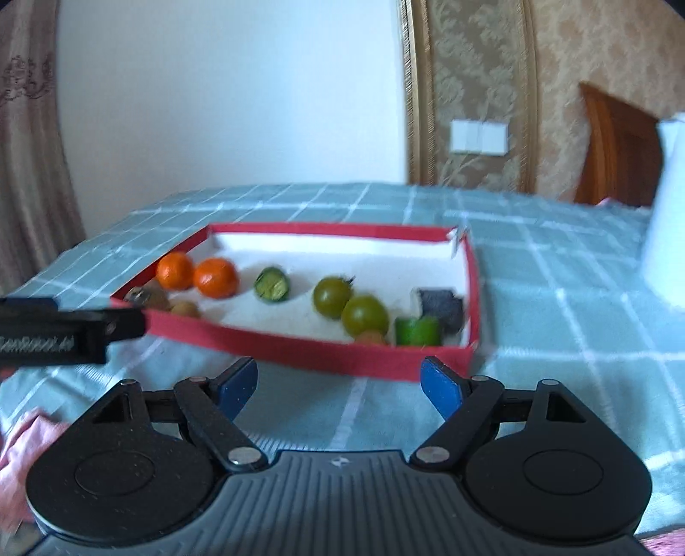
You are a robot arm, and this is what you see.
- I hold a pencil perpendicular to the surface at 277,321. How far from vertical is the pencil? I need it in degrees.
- Around 1 degree.
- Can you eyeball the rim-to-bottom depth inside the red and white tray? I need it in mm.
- Around 32 mm.
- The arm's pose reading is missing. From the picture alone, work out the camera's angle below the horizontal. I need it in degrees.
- Around 30 degrees.
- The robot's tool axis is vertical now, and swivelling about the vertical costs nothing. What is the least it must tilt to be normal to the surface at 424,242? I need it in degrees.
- Around 70 degrees.
